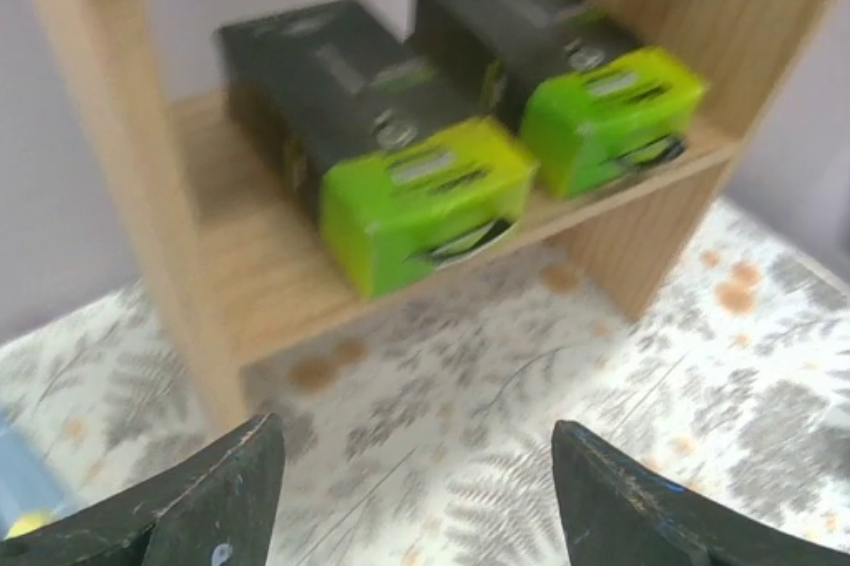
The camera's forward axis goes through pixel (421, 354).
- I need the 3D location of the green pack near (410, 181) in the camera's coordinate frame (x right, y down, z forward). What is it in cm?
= (-0.5, -8.5, 31.9)
